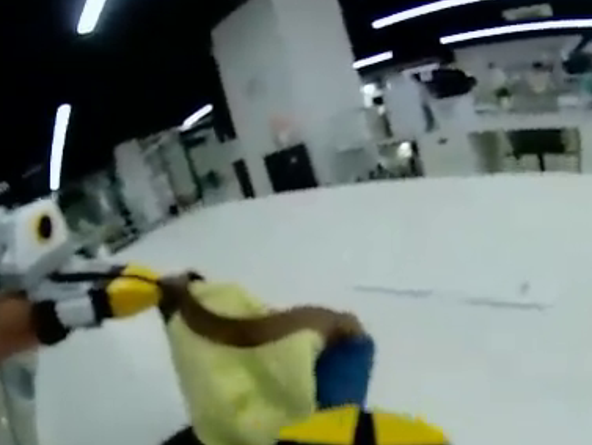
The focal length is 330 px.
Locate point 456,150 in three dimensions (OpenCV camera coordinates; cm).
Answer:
(108.9, -52.7, 206.3)

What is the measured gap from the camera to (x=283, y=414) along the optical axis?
0.144 m

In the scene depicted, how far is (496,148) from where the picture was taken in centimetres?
237.7

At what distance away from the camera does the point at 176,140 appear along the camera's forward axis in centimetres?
597.5

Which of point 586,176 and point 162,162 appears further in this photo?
point 162,162

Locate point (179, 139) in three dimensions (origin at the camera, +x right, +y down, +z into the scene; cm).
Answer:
(-229.0, -162.3, 600.7)

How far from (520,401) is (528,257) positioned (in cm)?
27.5

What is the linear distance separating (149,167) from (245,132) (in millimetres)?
3317

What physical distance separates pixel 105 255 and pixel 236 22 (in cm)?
251.6

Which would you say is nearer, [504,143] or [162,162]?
[504,143]

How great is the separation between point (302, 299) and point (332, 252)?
170 millimetres

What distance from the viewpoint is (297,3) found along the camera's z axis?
2672 mm

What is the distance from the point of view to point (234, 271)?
0.752m

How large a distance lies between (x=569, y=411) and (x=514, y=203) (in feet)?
1.762

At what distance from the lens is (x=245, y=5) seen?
2.680m

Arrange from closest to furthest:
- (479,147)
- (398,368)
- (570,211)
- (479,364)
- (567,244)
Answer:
(479,364) → (398,368) → (567,244) → (570,211) → (479,147)

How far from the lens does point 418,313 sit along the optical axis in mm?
385

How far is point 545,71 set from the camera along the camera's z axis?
157.11 inches

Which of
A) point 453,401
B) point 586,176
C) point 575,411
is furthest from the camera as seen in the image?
point 586,176

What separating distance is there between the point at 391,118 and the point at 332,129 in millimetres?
711

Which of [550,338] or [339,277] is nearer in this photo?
[550,338]

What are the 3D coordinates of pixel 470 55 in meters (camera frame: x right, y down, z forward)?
(3.004, -3.177, 4.886)

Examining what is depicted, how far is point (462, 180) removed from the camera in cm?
88.1
